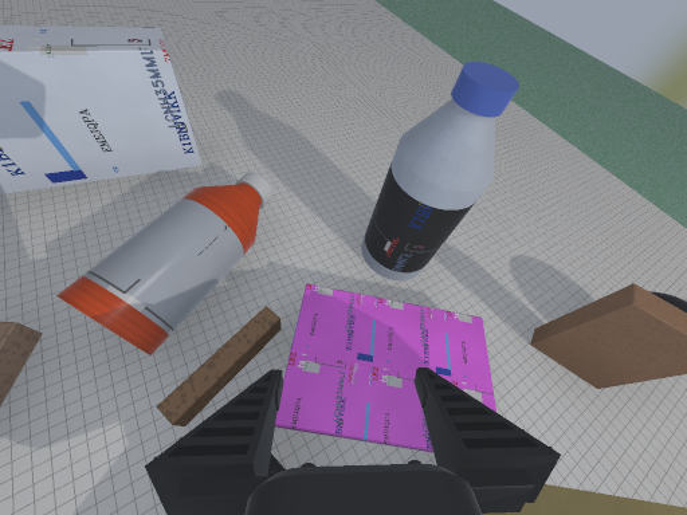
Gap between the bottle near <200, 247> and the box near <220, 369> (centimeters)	2.8
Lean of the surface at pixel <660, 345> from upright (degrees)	0
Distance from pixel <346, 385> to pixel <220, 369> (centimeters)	7.9
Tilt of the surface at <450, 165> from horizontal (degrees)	59
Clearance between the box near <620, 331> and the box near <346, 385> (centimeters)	6.0
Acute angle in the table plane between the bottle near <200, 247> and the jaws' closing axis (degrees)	62
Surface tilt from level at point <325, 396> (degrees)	0
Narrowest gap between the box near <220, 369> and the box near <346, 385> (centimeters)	1.2
